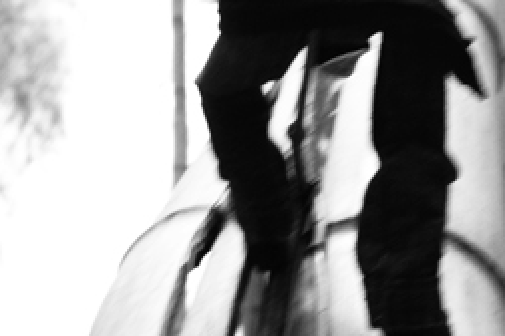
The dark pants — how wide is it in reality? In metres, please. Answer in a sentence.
In reality, the dark pants is 0.50 m wide.

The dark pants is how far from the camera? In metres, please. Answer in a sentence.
Relative to the camera, the dark pants sits at a depth of 3.98 m.

